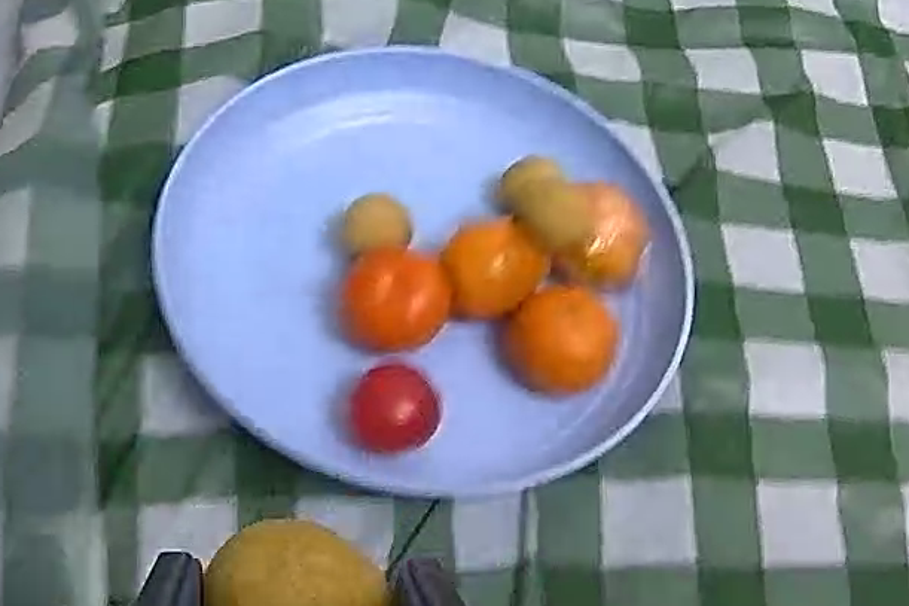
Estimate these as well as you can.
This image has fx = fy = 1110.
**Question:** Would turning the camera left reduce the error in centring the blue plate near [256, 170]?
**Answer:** Yes.

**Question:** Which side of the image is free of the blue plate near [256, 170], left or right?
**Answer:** Right.

